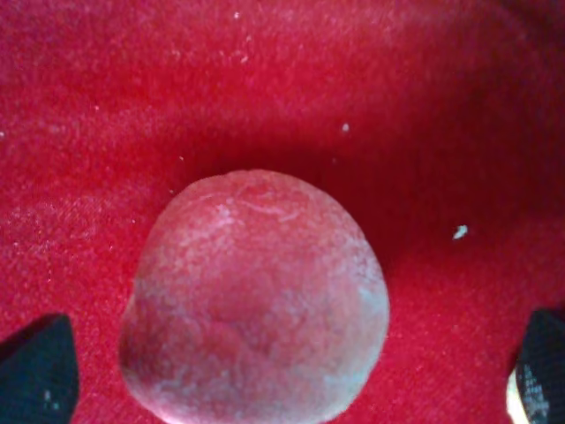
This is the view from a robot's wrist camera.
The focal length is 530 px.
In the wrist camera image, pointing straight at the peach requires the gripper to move up.
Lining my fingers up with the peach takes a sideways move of 1.0 cm to the left.
